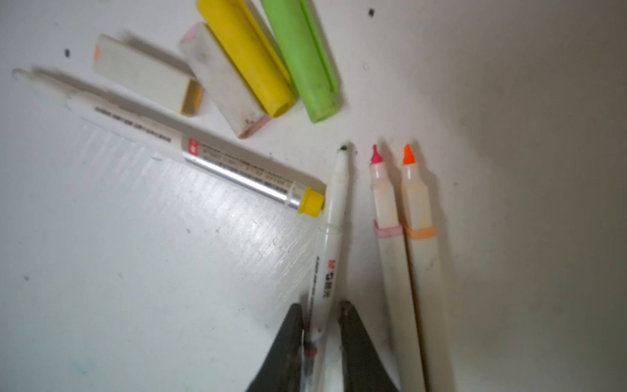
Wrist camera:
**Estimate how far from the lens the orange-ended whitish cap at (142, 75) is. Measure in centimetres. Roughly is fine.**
Its depth is about 8 centimetres.

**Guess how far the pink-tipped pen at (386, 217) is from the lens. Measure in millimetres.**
Maybe 78 millimetres.

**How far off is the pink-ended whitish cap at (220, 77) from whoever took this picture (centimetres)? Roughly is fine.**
I'd estimate 8 centimetres.

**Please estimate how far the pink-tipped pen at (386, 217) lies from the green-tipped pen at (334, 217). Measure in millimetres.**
It's about 19 millimetres.

